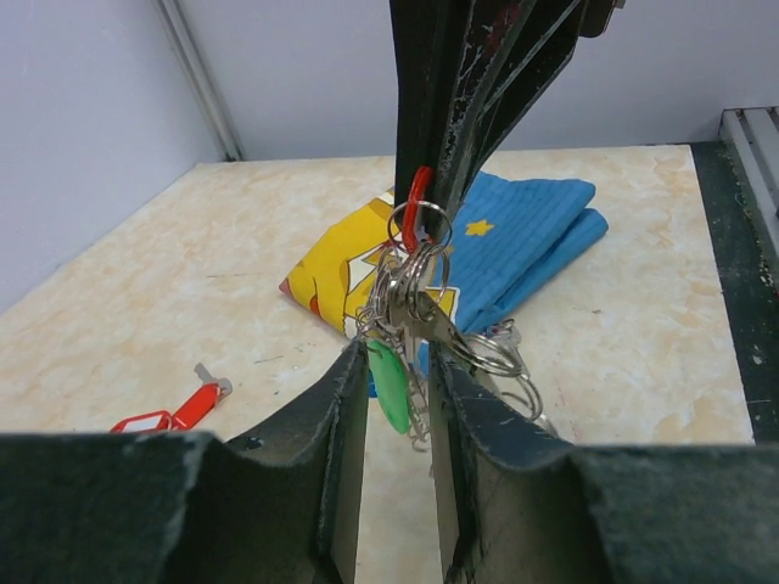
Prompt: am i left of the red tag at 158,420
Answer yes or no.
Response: no

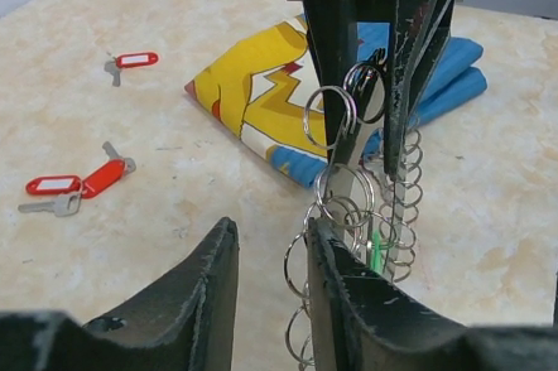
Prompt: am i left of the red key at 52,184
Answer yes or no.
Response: no

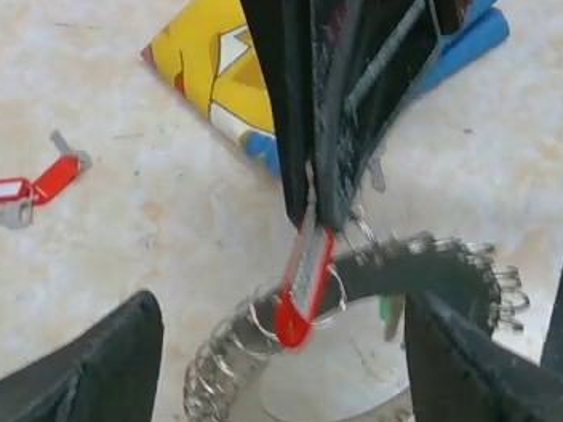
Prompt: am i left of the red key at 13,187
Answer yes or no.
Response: no

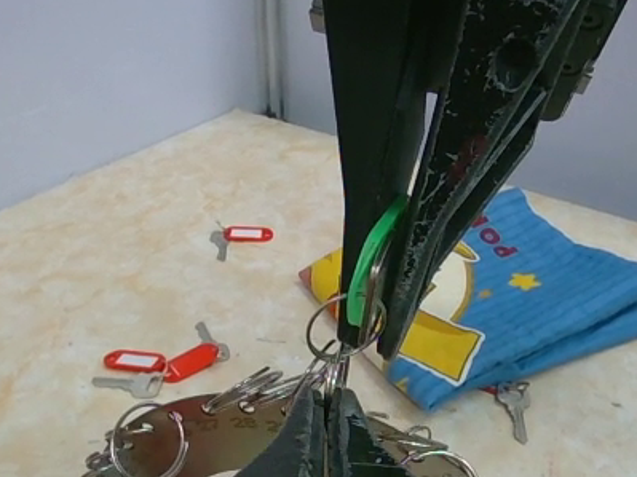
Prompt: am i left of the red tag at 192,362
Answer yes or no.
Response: no

